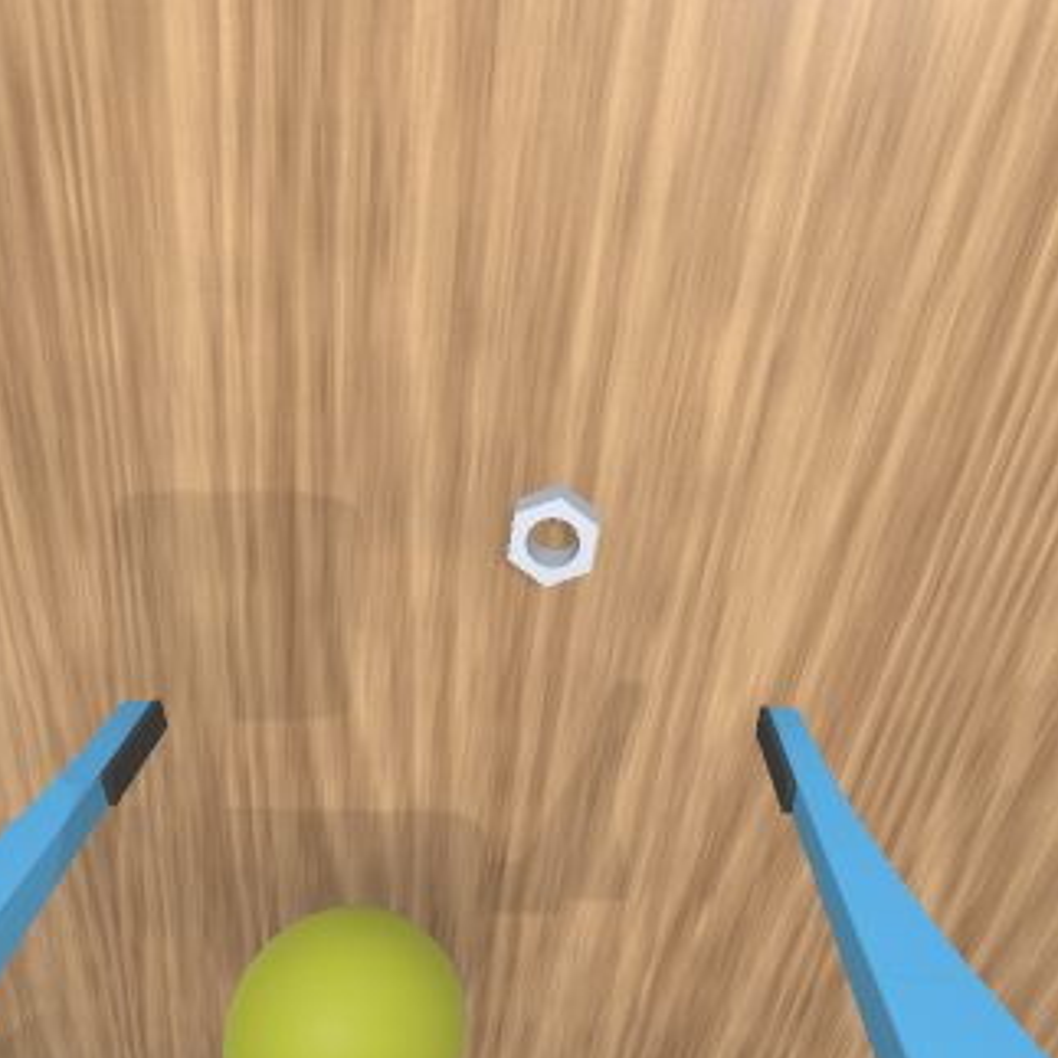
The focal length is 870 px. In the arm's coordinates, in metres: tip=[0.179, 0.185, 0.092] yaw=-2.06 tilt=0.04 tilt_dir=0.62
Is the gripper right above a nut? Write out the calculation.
Nut: pixel (565, 558)
Where the gripper would land: (497, 544)
Error right in the image ≈ 0.016 m
Error up in the image ≈ 0.000 m
Image right, in the arm's axes = (cos(yaw), sin(yaw)) = (cos(-2.06), sin(-2.06)) = (-0.470, -0.883)
Image up, in the arm's axes = (-sin(yaw), cos(yaw)) = (0.883, -0.470)
Move = error right · image right + error up · image up = 0.016 · (-0.470, -0.883) + 0.000 · (0.883, -0.470) = (-0.008, -0.014) m
New position = tip + move = (0.179, 0.185) + (-0.008, -0.014) = (0.171, 0.171) m
Distance to move = √((-0.008)² + (-0.014)²) = 0.016 m
Lined up (within 0.02 m)? 0.016 < 0.02, so yes
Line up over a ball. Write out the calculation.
Ball: pixel (345, 1036)
Where the gripper would land: (497, 544)
Error right in the image ≈ -0.036 m
Error up in the image ≈ -0.111 m
Image right, in the arm's axes = (cos(yaw), sin(yaw)) = (cos(-2.06), sin(-2.06)) = (-0.470, -0.883)
Image up, in the arm's axes = (-sin(yaw), cos(yaw)) = (0.883, -0.470)
Move = error right · image right + error up · image up = -0.036 · (-0.470, -0.883) + (-0.111) · (0.883, -0.470) = (-0.081, 0.084) m
New position = tip + move = (0.179, 0.185) + (-0.081, 0.084) = (0.098, 0.269) m
Distance to move = √((-0.081)² + 0.084²) = 0.117 m
Lined up already (within 0.02 m)? 0.117 ≥ 0.02, so no
